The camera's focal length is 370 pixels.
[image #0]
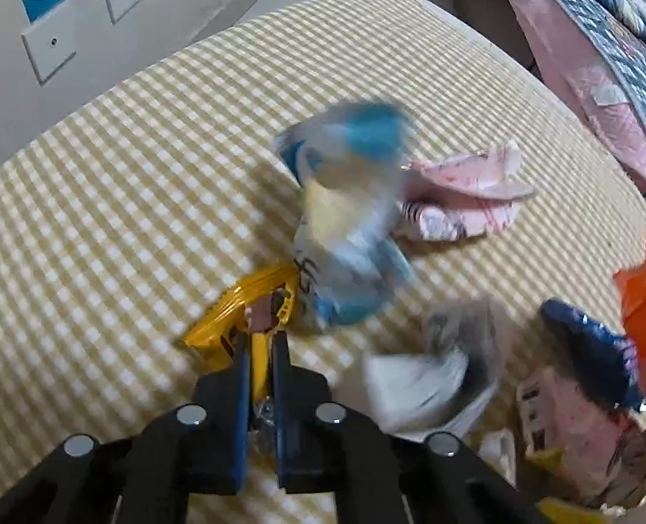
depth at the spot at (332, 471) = 6.6 cm
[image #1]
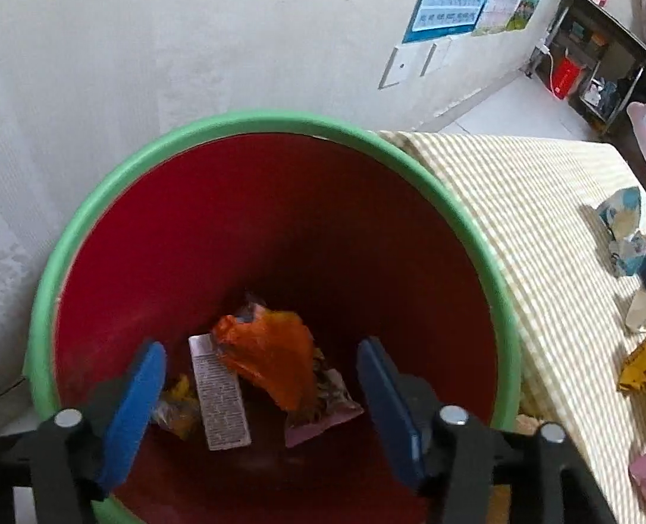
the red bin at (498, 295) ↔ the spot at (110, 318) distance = 23.0 cm
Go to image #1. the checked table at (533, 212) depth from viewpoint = 28.9 cm
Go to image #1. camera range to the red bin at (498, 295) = 19.1 cm
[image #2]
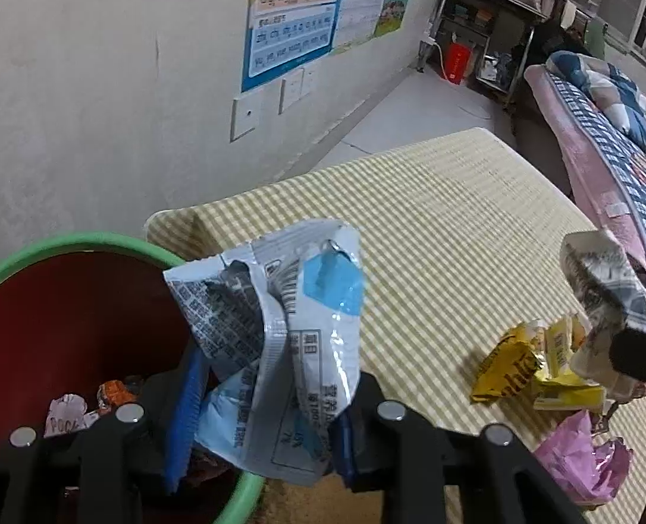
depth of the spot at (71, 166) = 34.2 cm
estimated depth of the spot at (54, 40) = 23.3 cm
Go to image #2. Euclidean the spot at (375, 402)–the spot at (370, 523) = 13.7 cm
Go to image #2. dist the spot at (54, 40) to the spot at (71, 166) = 15.6 cm
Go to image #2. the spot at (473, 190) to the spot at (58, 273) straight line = 46.1 cm
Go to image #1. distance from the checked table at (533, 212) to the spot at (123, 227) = 32.2 cm
